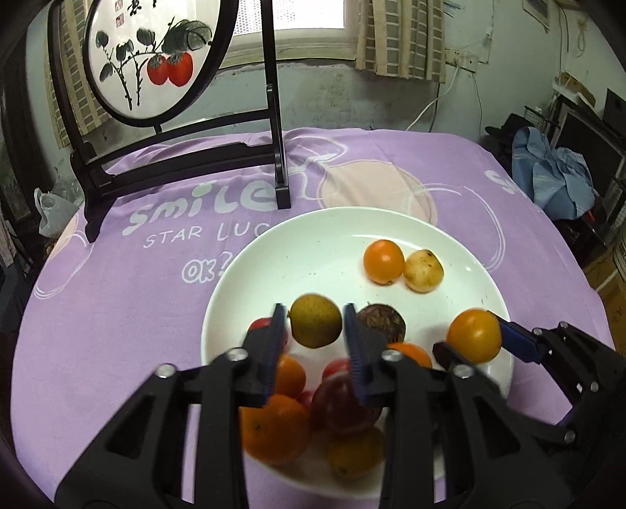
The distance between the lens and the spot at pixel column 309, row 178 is 0.338 metres.
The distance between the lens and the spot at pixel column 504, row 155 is 0.745 metres.
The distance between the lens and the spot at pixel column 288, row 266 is 0.225 metres.
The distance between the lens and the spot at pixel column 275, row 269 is 0.219 metres.
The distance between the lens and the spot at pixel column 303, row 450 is 0.101 metres.
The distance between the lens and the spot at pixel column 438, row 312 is 0.195 metres.
